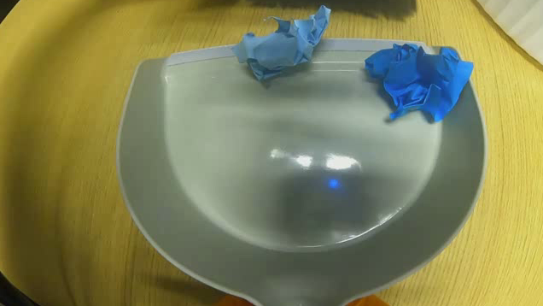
For this image, determine the depth of the spot at (107, 302). [cm]

~14.4 cm

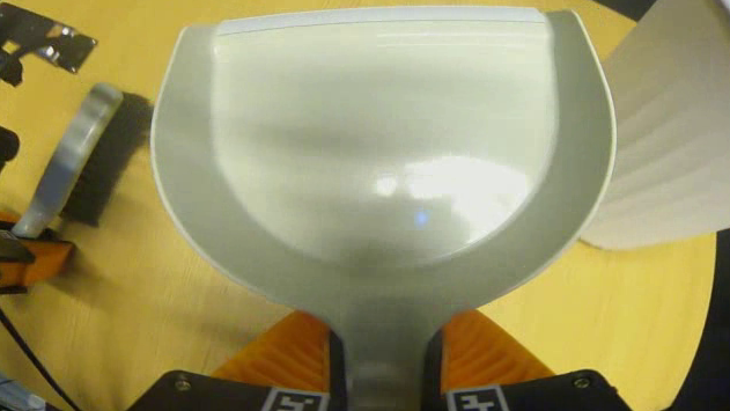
For this image, determine the depth of the spot at (418, 299). [cm]

~13.1 cm

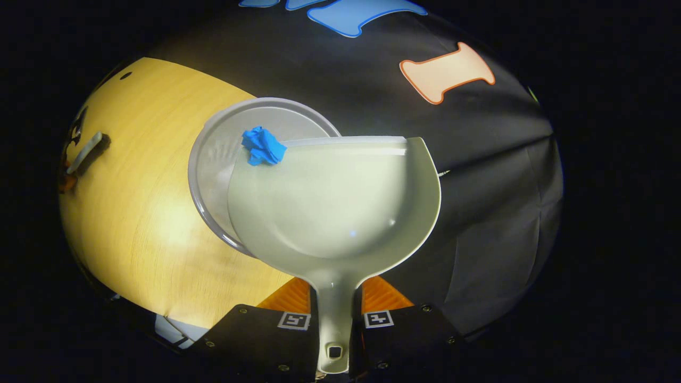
For this image, determine the depth of the spot at (351, 216). [cm]

~14.4 cm

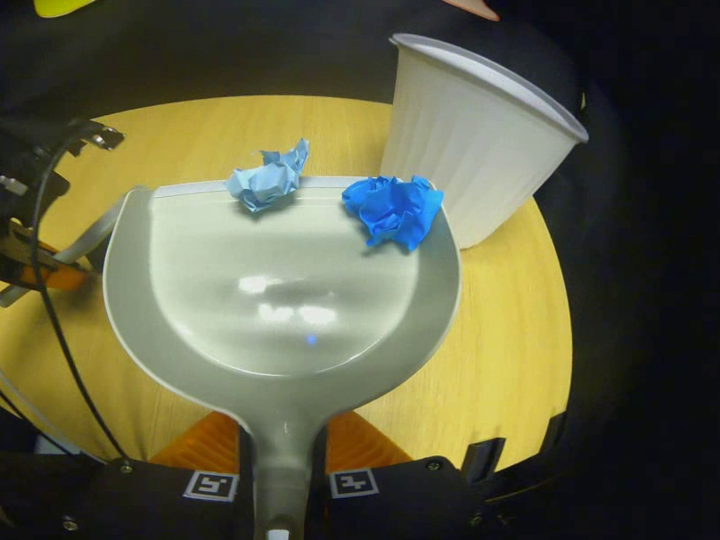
For this image, determine the depth of the spot at (511, 298). [cm]

~32.4 cm

